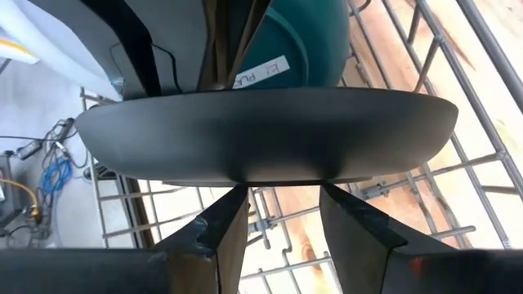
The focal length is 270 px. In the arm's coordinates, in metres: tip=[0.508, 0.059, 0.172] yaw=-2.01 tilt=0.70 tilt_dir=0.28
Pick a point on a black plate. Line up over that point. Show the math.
Black plate: at (261, 135)
Where the gripper would land: (361, 193)
Error right in the image ≈ 0.009 m, ignoring height (the point only appears left of the landing spot because of the viewpoint)
Error up in the image ≈ 0.019 m
Image right, in the arm's axes = (cos(yaw), sin(yaw)) = (cos(-2.01), sin(-2.01)) = (-0.425, -0.905)
Image up, in the arm's axes = (-sin(yaw), cos(yaw)) = (0.905, -0.425)
Move = error right × image right + error up × image up = 0.009 × (-0.425, -0.905) + 0.019 × (0.905, -0.425) = (0.013, -0.016) m
Goal = tip + move = (0.508, 0.059) + (0.013, -0.016) = (0.521, 0.043) m
Distance to move = √(0.013² + (-0.016)²) = 0.021 m
Lined up before the move (within 0.02 m)? 0.021 ≥ 0.02, so no
